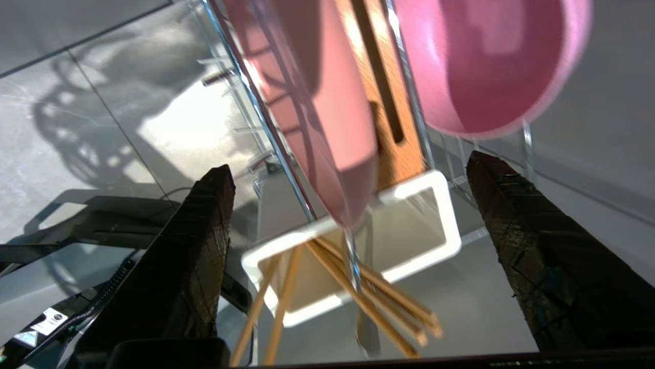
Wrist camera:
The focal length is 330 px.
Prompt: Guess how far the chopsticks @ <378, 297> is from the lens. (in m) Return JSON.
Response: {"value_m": 0.248}

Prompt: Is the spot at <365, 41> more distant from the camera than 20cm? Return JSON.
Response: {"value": true}

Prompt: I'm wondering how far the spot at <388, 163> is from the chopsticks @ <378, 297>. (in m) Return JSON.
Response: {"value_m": 0.106}

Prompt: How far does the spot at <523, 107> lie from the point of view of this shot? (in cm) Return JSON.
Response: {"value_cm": 21.4}

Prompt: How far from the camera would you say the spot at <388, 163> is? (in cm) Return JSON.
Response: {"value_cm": 27.5}

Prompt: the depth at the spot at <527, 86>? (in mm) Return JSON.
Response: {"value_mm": 213}

